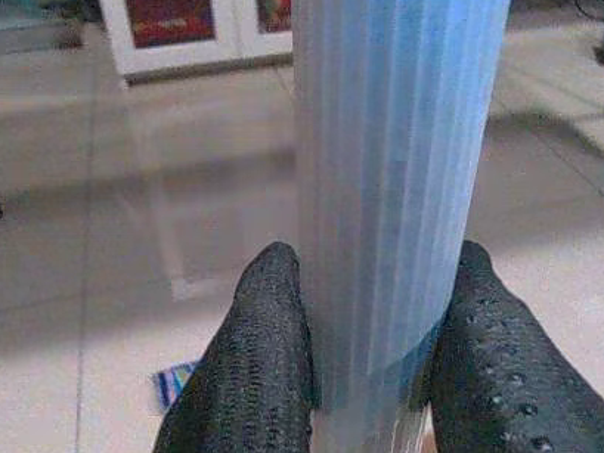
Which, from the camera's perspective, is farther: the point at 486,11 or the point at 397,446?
the point at 397,446

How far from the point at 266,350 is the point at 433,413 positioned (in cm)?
2.6

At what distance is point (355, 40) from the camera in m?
0.056

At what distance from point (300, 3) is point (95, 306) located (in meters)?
1.100

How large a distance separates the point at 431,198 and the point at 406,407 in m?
0.037

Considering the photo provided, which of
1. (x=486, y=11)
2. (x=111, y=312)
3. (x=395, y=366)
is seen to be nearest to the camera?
(x=486, y=11)

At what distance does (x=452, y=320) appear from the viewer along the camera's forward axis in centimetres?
7.8

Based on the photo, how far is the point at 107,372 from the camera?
971 mm

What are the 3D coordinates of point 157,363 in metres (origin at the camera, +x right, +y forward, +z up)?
(-0.234, 0.979, -0.222)

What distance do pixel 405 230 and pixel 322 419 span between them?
0.123ft

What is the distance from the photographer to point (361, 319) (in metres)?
0.074

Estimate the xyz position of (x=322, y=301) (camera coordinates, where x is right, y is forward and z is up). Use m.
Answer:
(0.003, 0.076, -0.009)

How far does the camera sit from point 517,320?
2.75 inches

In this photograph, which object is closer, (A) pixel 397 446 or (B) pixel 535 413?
(B) pixel 535 413

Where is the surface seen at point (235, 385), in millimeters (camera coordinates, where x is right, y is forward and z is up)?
(-7, 63, -17)

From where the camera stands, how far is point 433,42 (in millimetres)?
56

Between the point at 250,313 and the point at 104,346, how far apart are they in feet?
3.313

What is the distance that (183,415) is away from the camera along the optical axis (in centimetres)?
6.4

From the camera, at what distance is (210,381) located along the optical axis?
0.216ft

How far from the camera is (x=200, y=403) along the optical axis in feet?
0.208

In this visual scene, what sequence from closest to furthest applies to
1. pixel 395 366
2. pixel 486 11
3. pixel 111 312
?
1. pixel 486 11
2. pixel 395 366
3. pixel 111 312

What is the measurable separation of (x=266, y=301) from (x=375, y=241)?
1.9 cm

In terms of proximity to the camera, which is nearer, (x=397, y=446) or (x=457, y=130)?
(x=457, y=130)
